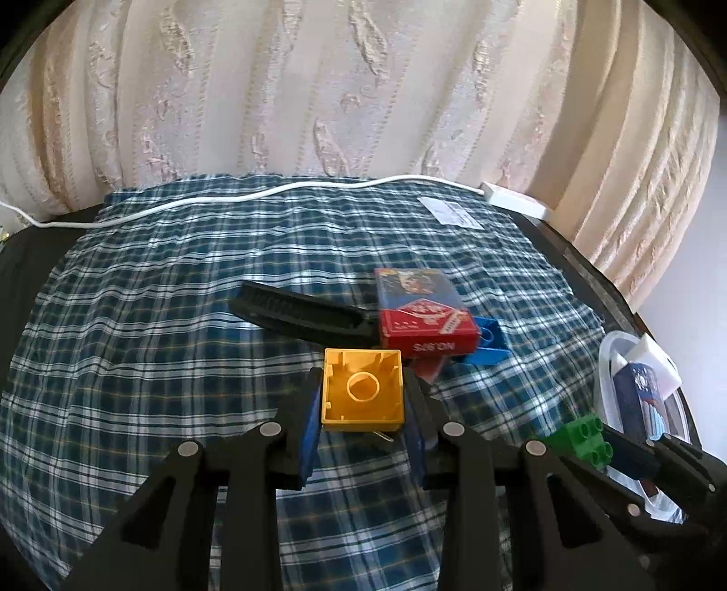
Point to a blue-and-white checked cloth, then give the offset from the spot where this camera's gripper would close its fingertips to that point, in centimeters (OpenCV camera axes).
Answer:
(159, 364), offset (-13.1, 0.5, 1.7)

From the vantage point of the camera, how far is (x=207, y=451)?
0.069m

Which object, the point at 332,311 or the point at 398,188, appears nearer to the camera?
the point at 332,311

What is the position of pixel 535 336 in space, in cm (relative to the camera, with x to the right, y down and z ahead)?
(17.1, 3.1, 22.8)

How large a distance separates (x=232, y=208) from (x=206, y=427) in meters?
0.247

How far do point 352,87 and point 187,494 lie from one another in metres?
0.410

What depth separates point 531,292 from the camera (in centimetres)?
27.6

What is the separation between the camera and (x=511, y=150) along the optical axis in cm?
40.0

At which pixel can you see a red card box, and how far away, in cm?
(427,327), 15.9 cm

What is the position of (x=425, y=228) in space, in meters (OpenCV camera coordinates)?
(0.083, -0.091, 0.323)

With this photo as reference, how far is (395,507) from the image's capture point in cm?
11.8

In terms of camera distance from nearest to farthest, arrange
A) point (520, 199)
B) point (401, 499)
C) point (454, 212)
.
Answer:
point (401, 499), point (454, 212), point (520, 199)

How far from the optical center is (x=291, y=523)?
103 millimetres

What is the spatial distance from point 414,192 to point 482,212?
0.118 metres

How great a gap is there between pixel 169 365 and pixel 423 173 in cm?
43.7

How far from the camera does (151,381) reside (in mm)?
138

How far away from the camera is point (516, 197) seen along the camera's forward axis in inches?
17.75

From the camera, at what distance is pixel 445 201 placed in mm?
408

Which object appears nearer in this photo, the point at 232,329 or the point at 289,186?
the point at 232,329

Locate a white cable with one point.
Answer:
(262, 194)
